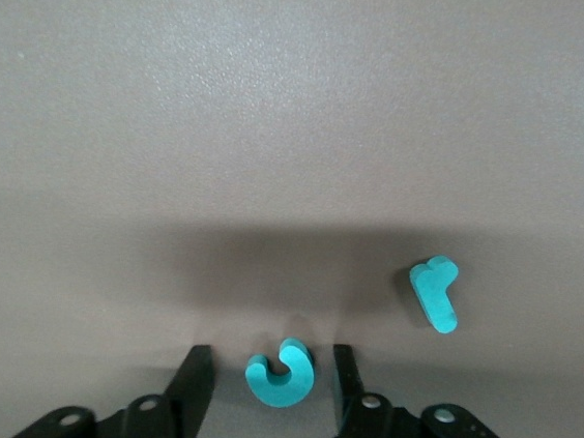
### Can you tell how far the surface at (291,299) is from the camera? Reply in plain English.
About 151 mm.

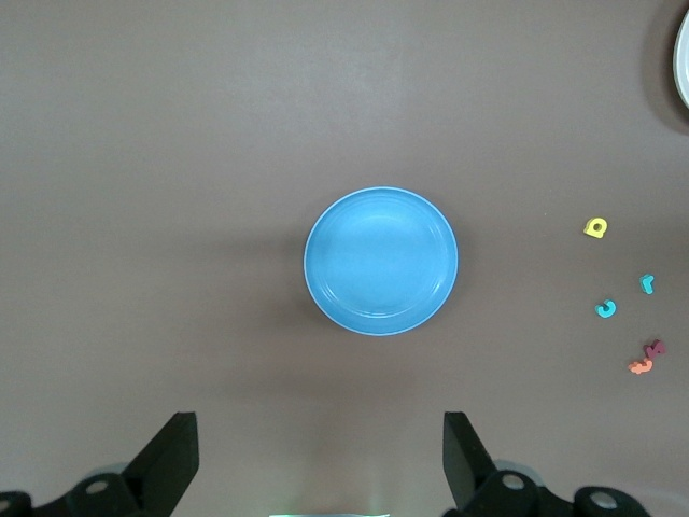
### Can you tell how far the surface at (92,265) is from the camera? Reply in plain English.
About 549 mm.

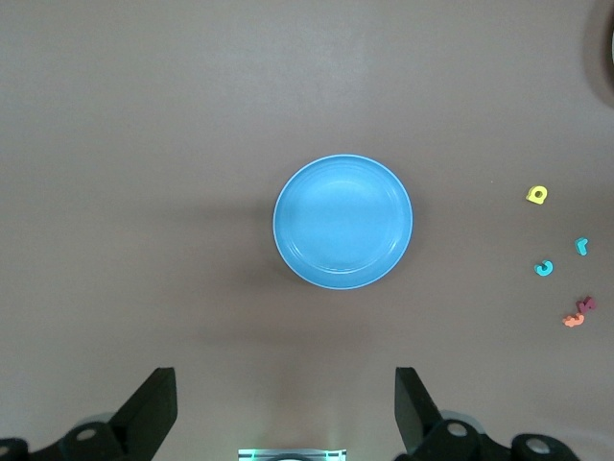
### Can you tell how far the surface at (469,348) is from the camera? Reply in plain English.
About 617 mm.

